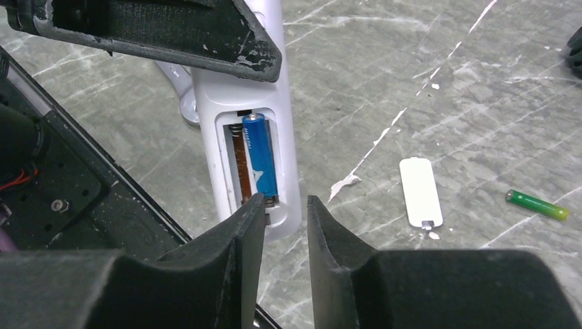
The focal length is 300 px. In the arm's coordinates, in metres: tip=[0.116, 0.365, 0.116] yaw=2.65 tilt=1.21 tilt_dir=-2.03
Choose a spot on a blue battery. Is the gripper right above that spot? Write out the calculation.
Blue battery: at (260, 163)
Where the gripper would land: (284, 200)
Error right in the image ≈ -0.010 m
Error up in the image ≈ 0.014 m
Image right, in the arm's axes = (cos(yaw), sin(yaw)) = (cos(2.65), sin(2.65)) = (-0.882, 0.472)
Image up, in the arm's axes = (-sin(yaw), cos(yaw)) = (-0.472, -0.882)
Move = error right · image right + error up · image up = -0.010 · (-0.882, 0.472) + 0.014 · (-0.472, -0.882) = (0.002, -0.017) m
Goal = tip + move = (0.116, 0.365) + (0.002, -0.017) = (0.118, 0.348) m
Distance to move = √(0.002² + (-0.017)²) = 0.017 m
Lined up (within 0.02 m)? 0.017 < 0.02, so yes
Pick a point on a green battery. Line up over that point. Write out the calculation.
Green battery: at (537, 205)
Where the gripper would land: (284, 200)
Error right in the image ≈ 0.190 m
Error up in the image ≈ 0.016 m
Image right, in the arm's axes = (cos(yaw), sin(yaw)) = (cos(2.65), sin(2.65)) = (-0.882, 0.472)
Image up, in the arm's axes = (-sin(yaw), cos(yaw)) = (-0.472, -0.882)
Move = error right · image right + error up · image up = 0.190 · (-0.882, 0.472) + 0.016 · (-0.472, -0.882) = (-0.175, 0.076) m
Goal = tip + move = (0.116, 0.365) + (-0.175, 0.076) = (-0.059, 0.441) m
Distance to move = √((-0.175)² + 0.076²) = 0.191 m
Already lined up (within 0.02 m)? 0.191 ≥ 0.02, so no
